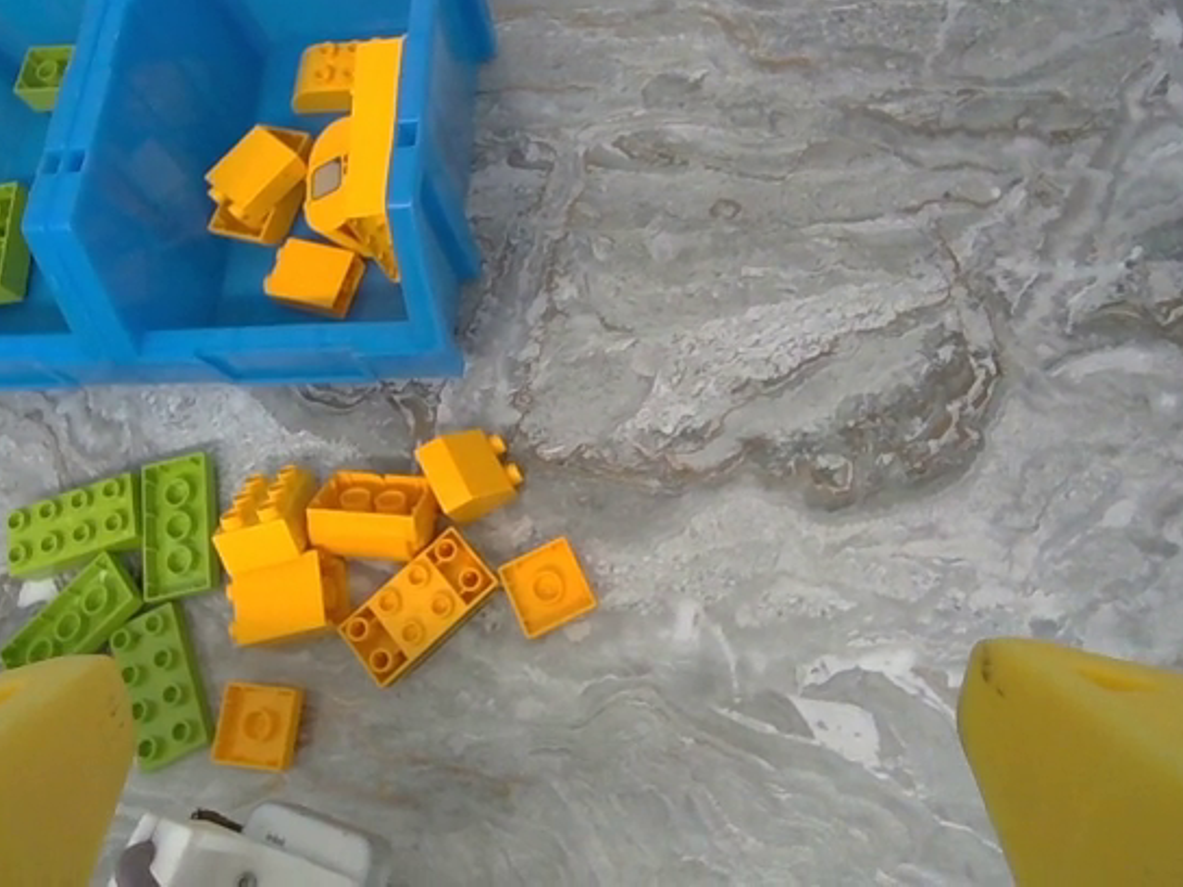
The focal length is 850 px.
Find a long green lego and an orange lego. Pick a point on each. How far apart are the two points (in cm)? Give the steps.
Long green lego: at (57, 533), depth ≈ 38.5 cm
Orange lego: at (544, 581), depth ≈ 35.3 cm
Gap in the image plane ≈ 22.2 cm
Depth gap = 38.5 − 35.3 = 3.2 cm
Total distance = √(gap in the image plane² + depth gap²) = √(22.2² + 3.2²) = 22.4 cm
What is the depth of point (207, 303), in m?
0.43
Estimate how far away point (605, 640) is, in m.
0.35
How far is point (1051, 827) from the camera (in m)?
0.08
